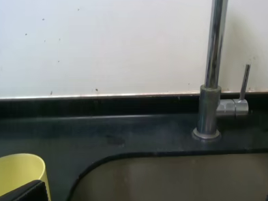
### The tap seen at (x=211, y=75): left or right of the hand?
right

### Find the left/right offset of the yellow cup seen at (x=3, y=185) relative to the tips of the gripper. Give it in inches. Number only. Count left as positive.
+7

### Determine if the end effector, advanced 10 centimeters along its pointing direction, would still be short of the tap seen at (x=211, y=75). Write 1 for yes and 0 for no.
1

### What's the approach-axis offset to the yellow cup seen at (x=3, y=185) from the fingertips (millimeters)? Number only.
110

